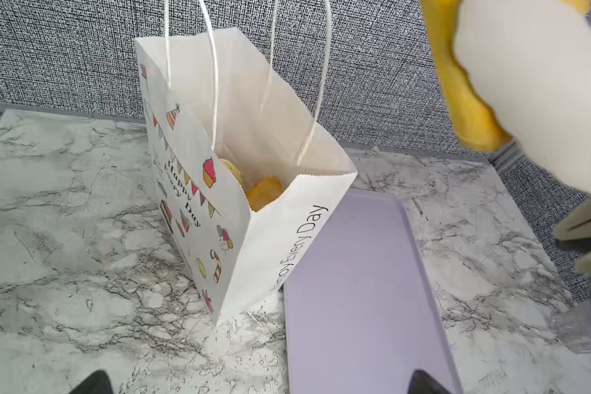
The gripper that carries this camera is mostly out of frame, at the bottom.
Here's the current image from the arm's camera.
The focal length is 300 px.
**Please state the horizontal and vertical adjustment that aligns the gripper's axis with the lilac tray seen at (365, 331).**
0.173 m to the right, then 0.273 m down

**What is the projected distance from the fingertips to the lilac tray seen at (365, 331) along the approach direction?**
~0.281 m

